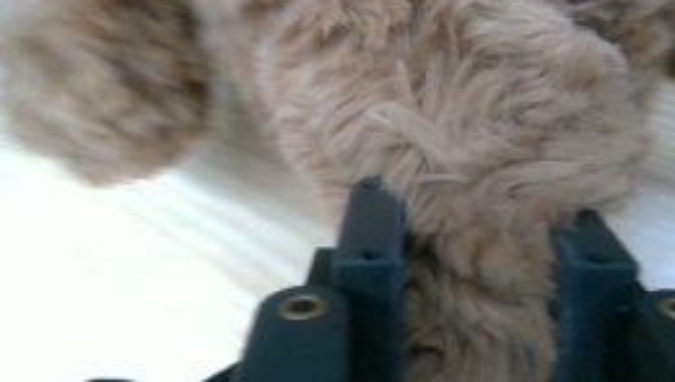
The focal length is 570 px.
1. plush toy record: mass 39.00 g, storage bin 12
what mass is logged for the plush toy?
39.00 g
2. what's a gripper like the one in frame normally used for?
grasping and holding objects
3. Depth to pixel (141, 110), please.
Roughly 0.160 meters.
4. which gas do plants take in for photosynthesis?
carbon dioxide
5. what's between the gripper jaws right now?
A light brown fuzzy plush toy is between the jaws.
6. Which is farther away in this picture, pixel (16, 261) or the bear @ (476, 76)?
That's pixel (16, 261).
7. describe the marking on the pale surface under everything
faint, blurry streaks
